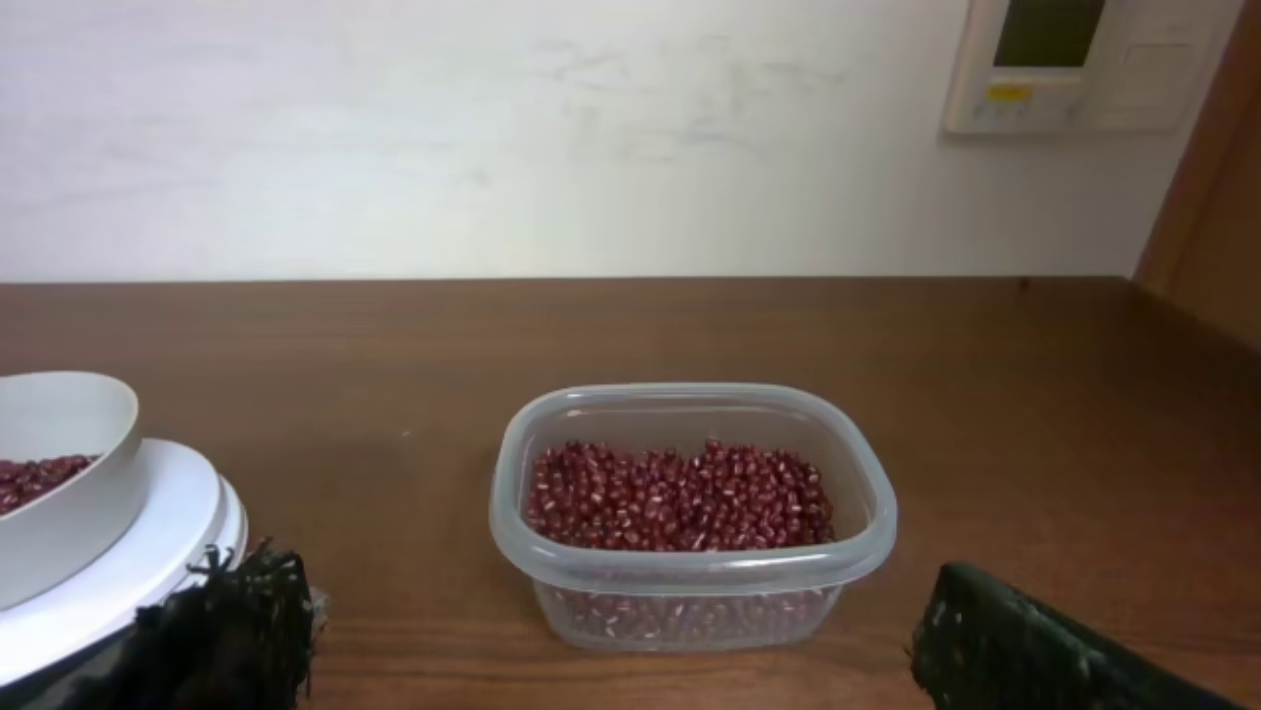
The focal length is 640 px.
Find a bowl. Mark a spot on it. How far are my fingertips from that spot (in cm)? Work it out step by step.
Where the fingertips would meet: at (623, 589), depth ~ 9.5 cm
Bowl: at (623, 600), depth ~ 24.1 cm
Ahead = object depth - fingertip depth = 24.1 - 9.5 = 14.6 cm
Right of the fingertips ~ 0.0 cm
Down from the fingertips ~ 5.8 cm
Distance = sqrt(ahead**2 + right**2 + down**2) = sqrt(14.6**2 + 0.0**2 + 5.8**2) = 15.7 cm
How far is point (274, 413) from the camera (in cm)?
42.1
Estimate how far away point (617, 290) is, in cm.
60.2
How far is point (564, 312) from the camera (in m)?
0.558
